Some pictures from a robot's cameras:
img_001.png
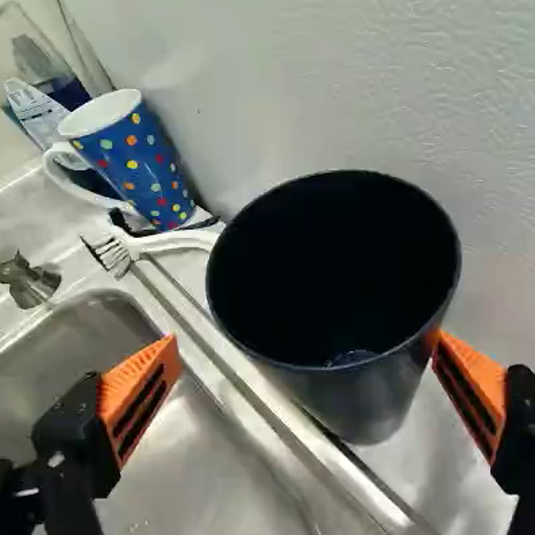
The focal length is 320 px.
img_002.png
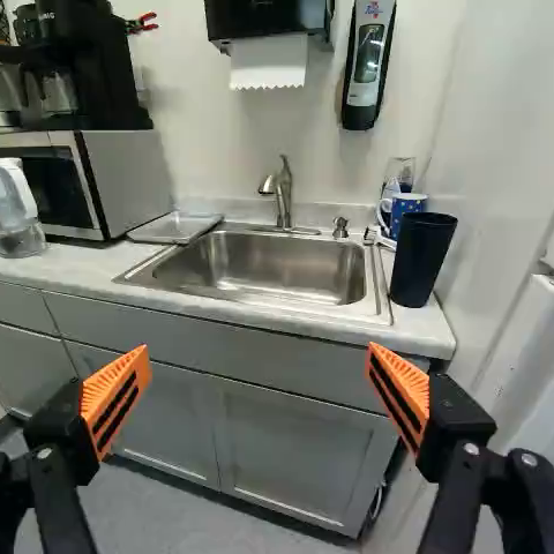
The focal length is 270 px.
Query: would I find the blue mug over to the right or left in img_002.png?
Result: Right.
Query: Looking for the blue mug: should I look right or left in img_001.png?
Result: Left.
